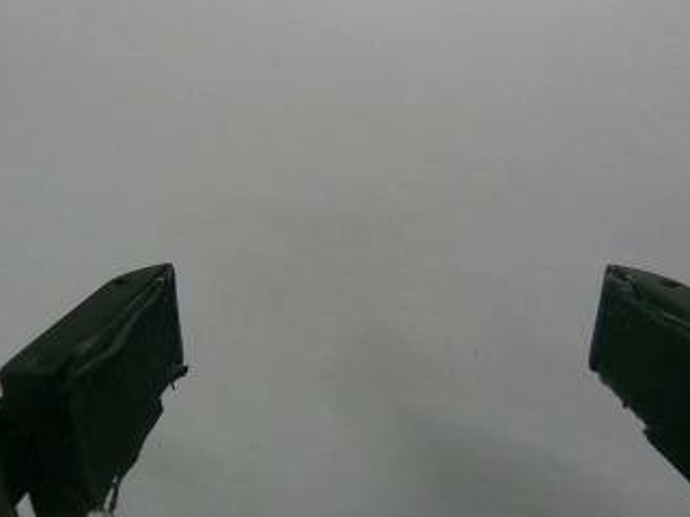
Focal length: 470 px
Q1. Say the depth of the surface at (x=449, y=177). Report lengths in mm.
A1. Roughly 209 mm.

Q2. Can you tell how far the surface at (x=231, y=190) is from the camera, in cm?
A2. The camera is 20.7 cm from the surface at (x=231, y=190).

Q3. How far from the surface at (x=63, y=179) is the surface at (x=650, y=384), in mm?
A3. Approximately 230 mm.

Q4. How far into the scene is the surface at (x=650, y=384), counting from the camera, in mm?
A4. I'd say 80 mm.

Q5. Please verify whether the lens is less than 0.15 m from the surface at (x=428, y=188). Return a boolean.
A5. False

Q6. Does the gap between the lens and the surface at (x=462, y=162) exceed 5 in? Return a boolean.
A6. True

